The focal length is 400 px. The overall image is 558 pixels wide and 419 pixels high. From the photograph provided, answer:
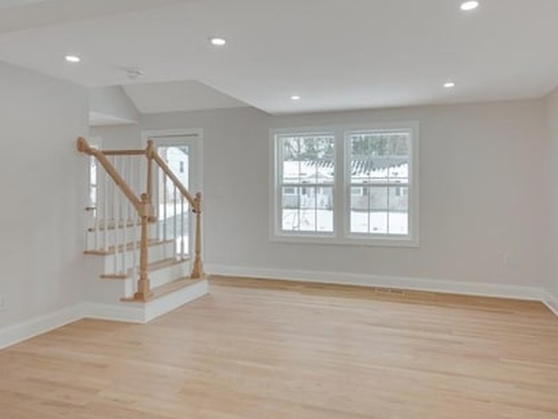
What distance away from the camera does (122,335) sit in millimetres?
3655

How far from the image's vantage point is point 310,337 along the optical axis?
3495 millimetres

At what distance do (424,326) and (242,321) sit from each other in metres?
1.72

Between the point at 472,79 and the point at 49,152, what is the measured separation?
13.4 feet

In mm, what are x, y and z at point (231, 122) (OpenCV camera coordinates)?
(-685, -1285, 5741)

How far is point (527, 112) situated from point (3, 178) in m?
5.35

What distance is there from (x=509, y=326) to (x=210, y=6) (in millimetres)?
3675

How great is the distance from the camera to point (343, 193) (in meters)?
5.34

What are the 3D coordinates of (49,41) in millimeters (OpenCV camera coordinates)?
(-1634, -1208, 2848)

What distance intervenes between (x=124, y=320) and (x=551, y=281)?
4508mm

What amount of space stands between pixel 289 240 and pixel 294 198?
598mm

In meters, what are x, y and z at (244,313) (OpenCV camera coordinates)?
(-0.34, 1.05, 4.19)

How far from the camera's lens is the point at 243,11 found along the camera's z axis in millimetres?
2243

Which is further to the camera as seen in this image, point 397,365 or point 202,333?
point 202,333

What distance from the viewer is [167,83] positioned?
17.6ft

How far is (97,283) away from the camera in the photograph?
4221 millimetres

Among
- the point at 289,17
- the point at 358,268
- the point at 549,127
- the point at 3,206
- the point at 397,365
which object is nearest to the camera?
the point at 289,17

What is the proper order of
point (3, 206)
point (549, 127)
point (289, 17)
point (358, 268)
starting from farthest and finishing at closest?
1. point (358, 268)
2. point (549, 127)
3. point (3, 206)
4. point (289, 17)

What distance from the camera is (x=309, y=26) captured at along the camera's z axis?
2440mm

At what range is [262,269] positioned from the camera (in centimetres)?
576

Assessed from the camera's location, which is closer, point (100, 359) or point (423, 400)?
point (423, 400)

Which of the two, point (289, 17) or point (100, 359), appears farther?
point (100, 359)

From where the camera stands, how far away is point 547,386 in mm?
2545
